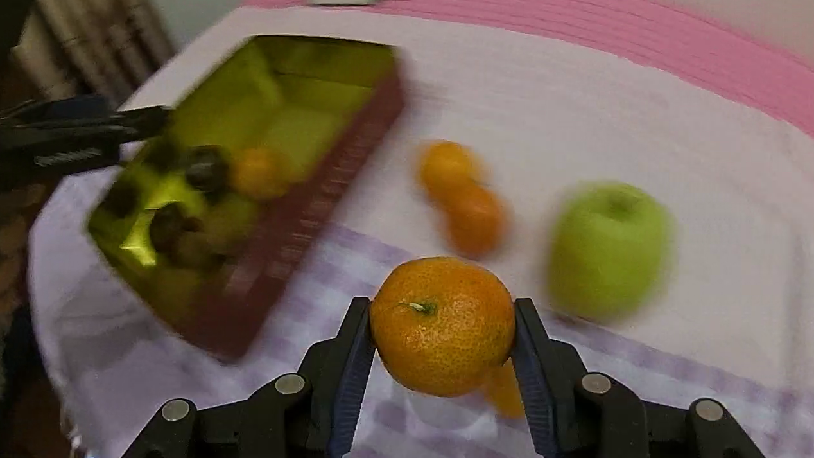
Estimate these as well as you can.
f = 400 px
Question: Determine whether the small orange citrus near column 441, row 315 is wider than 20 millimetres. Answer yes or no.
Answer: yes

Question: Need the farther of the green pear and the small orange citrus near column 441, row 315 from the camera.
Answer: the green pear

